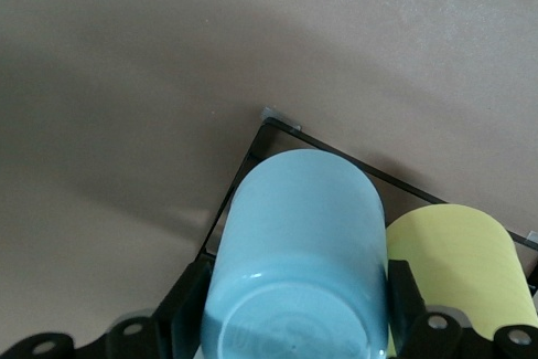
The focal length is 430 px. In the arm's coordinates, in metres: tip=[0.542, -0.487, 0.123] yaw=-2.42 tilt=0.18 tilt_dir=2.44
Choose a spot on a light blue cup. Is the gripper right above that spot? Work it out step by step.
Light blue cup: at (302, 280)
Spot straight below the gripper: (299, 279)
Offset right in the picture: about 0.003 m
Offset up in the picture: about 0.026 m
Picture right, in the arm's axes = (cos(yaw), sin(yaw)) = (cos(-2.42), sin(-2.42)) = (-0.751, -0.661)
Picture up, in the arm's axes = (-sin(yaw), cos(yaw)) = (0.661, -0.751)
Move = offset right * picture right + offset up * picture up = 0.003 * (-0.751, -0.661) + 0.026 * (0.661, -0.751) = (0.015, -0.022) m
Target = tip + move = (0.542, -0.487) + (0.015, -0.022) = (0.557, -0.509) m
Distance to move = sqrt(0.015^2 + (-0.022)^2) = 0.027 m
Lined up (within 0.02 m)? 0.027 >= 0.02, so no
